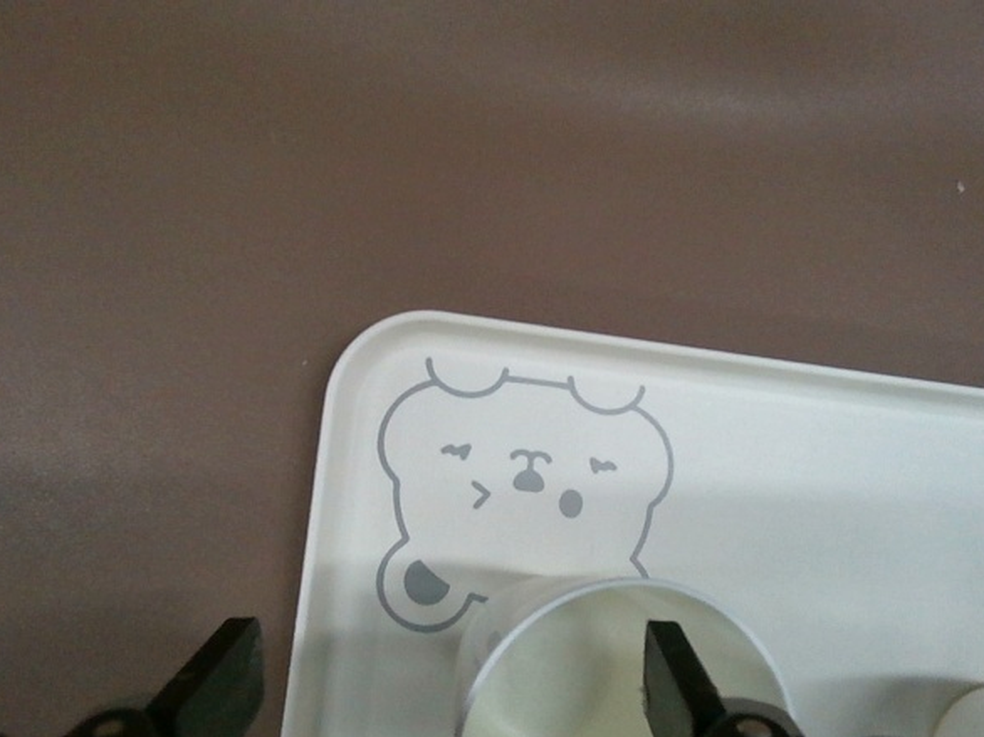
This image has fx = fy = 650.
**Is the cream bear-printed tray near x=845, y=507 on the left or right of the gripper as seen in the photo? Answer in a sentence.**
In the photo, the cream bear-printed tray near x=845, y=507 is found to the right of the gripper.

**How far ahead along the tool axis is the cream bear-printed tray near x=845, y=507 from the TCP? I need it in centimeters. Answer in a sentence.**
Along the tool axis, the cream bear-printed tray near x=845, y=507 sits beyond the tool tip by 7.9 cm.

